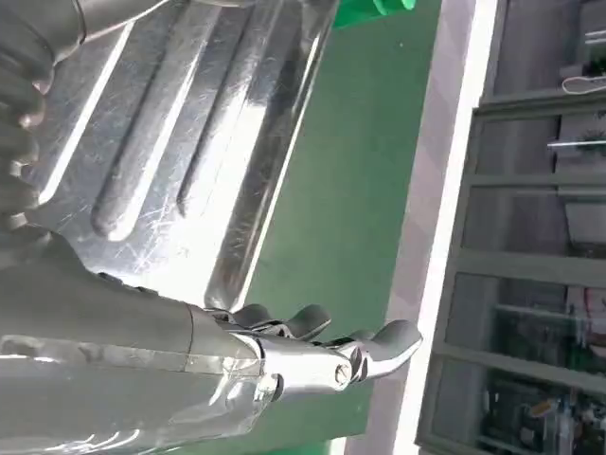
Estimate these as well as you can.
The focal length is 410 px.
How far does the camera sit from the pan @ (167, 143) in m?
0.24 m from the camera.
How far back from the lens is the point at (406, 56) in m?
Looks like 0.66 m.
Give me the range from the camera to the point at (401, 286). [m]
Roughly 2.30 m from the viewpoint.
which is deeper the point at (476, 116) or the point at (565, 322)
Farther: the point at (476, 116)
